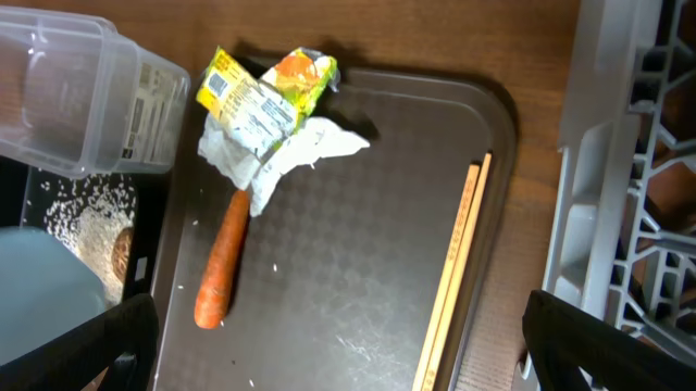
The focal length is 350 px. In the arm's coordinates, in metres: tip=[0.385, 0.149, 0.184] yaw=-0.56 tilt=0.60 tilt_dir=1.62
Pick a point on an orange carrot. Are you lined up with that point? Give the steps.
Orange carrot: at (215, 284)
Going straight down, the gripper lands at: (434, 251)
Error right in the picture ≈ -0.190 m
Error up in the picture ≈ -0.036 m
Picture right, in the arm's axes = (cos(yaw), sin(yaw)) = (cos(-0.56), sin(-0.56)) = (0.847, -0.531)
Picture up, in the arm's axes = (-sin(yaw), cos(yaw)) = (0.531, 0.847)
Move = error right * picture right + error up * picture up = -0.190 * (0.847, -0.531) + (-0.036) * (0.531, 0.847) = (-0.180, 0.070) m
Target = tip + move = (0.385, 0.149) + (-0.180, 0.070) = (0.205, 0.219) m
Distance to move = sqrt((-0.180)^2 + 0.070^2) = 0.193 m
Lined up (within 0.02 m)? 0.193 >= 0.02, so no
